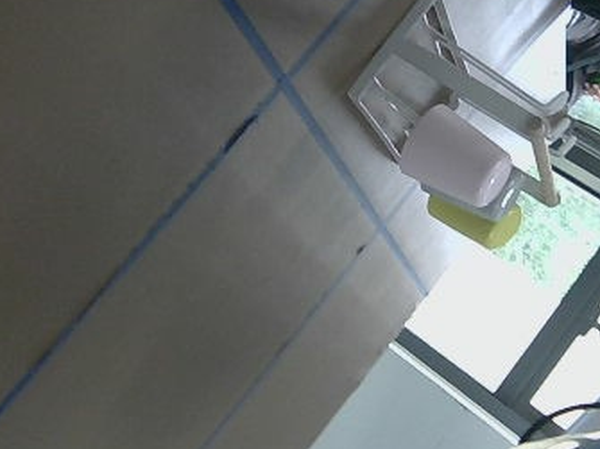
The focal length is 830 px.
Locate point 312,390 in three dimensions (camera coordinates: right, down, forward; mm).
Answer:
(19, 236, 1204)

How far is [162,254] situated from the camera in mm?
693

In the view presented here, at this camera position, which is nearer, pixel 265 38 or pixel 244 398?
pixel 265 38

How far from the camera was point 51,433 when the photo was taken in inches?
28.56

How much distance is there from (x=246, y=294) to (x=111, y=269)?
0.228 metres

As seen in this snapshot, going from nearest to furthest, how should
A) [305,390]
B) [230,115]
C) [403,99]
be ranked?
[230,115], [403,99], [305,390]

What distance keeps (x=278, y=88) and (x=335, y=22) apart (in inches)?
2.91

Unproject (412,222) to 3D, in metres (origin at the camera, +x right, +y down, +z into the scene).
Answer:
(0.153, -0.002, 1.123)

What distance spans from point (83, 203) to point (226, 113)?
13.1 cm

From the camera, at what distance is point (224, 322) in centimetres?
85.6

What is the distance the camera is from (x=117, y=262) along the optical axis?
0.650 m

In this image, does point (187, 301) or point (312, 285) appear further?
point (312, 285)

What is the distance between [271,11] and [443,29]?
28.2cm

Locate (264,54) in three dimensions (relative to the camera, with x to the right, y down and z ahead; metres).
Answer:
(-0.027, -0.130, 0.635)

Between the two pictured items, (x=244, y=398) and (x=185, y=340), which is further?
(x=244, y=398)

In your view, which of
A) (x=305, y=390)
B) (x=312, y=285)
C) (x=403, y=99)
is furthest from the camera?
(x=305, y=390)

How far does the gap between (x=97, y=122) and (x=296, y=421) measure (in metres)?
0.779

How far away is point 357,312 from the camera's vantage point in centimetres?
116.1

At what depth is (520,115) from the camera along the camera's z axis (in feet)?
2.294

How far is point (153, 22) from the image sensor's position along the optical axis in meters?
0.526

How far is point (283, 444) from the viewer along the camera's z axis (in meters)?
1.244

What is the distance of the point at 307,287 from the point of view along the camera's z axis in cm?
96.6

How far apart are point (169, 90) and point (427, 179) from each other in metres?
0.275
